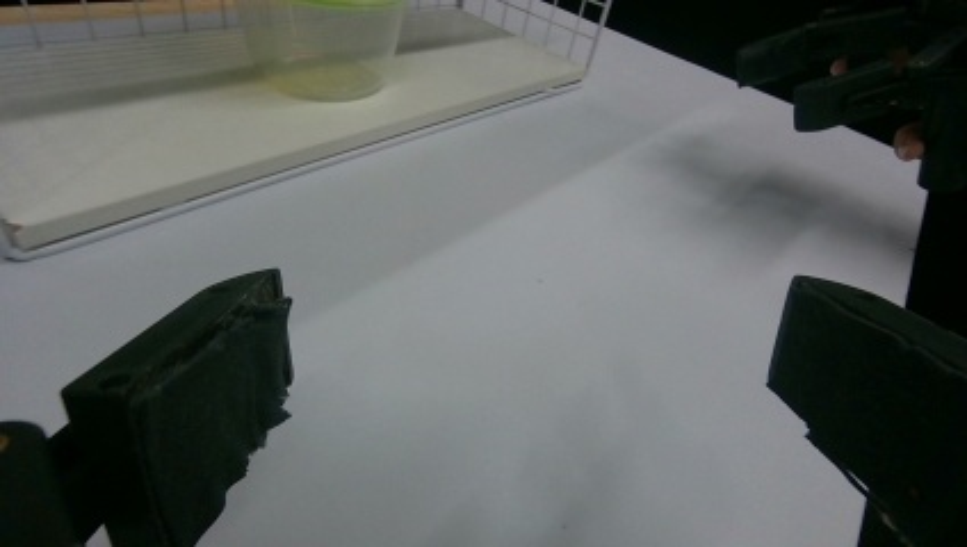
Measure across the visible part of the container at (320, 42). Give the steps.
Physical span ≈ 7.9 cm
Edges: (249, 50), (393, 50)
Span in pixels = 393 - 249 = 144 px
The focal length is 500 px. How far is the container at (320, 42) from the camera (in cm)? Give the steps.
Distance from the camera = focal length * physical span / span in pixels = 500 * 7.9 / 144 = 27.4 cm
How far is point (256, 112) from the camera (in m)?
0.262
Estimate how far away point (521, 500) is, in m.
0.151
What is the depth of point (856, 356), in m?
0.073
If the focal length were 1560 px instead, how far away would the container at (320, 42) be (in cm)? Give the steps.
Distance from the camera = focal length * physical span / span in pixels = 1560 * 7.9 / 144 = 85.6 cm
